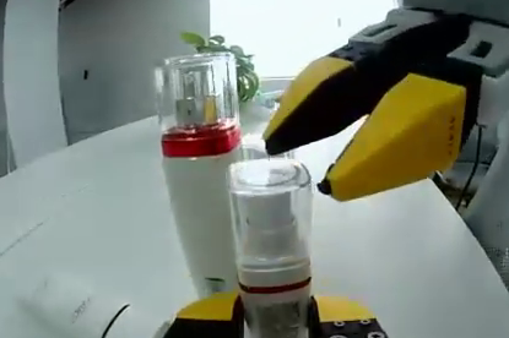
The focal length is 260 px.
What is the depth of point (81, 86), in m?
2.439
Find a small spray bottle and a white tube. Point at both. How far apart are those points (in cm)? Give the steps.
Small spray bottle: pixel (271, 259), depth ≈ 8.4 cm
White tube: pixel (80, 311), depth ≈ 12.2 cm
Gap in the image plane ≈ 14.7 cm
Depth gap = 12.2 - 8.4 = 3.8 cm
Distance = √(gap in the image plane² + depth gap²) = √(14.7² + 3.8²) = 15.2 cm
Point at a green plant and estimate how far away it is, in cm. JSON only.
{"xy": [248, 80], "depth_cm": 91.6}
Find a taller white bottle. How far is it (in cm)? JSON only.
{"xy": [199, 179], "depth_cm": 12.0}
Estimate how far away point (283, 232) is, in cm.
8.0
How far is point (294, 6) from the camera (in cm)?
199.1
